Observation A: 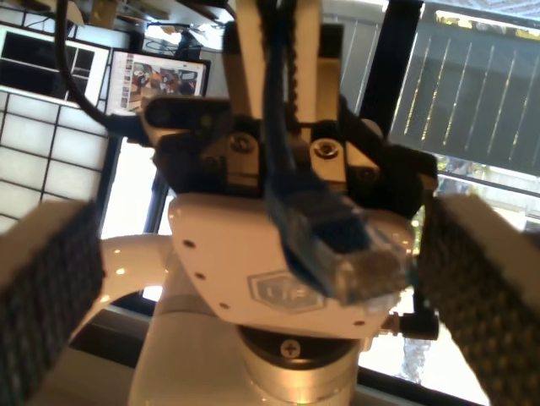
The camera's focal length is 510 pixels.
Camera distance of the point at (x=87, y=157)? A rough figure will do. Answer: 3.1 m or so.
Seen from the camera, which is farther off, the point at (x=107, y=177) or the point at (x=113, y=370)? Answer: The point at (x=107, y=177) sits farther back.
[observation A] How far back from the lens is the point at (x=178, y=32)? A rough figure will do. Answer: Roughly 2.4 m from the viewpoint.
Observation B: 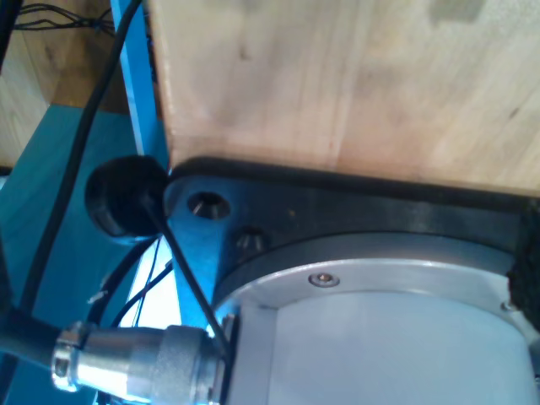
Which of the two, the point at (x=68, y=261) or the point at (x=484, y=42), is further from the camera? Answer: Probably the point at (x=68, y=261).
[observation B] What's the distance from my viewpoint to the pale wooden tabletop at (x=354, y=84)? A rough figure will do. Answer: Somewhere near 0.1 m.
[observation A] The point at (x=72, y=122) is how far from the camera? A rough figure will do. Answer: Maybe 3.0 m.
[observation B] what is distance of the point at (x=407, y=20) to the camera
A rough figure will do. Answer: About 0.1 m.
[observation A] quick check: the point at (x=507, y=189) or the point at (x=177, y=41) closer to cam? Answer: the point at (x=177, y=41)
